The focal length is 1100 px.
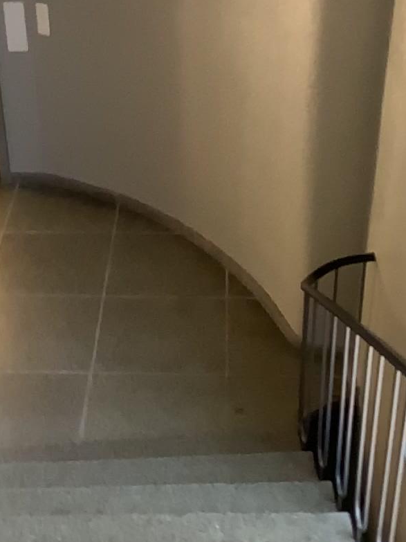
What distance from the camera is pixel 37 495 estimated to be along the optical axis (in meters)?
4.39

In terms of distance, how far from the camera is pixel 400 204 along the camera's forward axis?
412 cm

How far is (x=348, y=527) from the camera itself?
13.6 feet

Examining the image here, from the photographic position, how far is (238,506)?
4312 millimetres
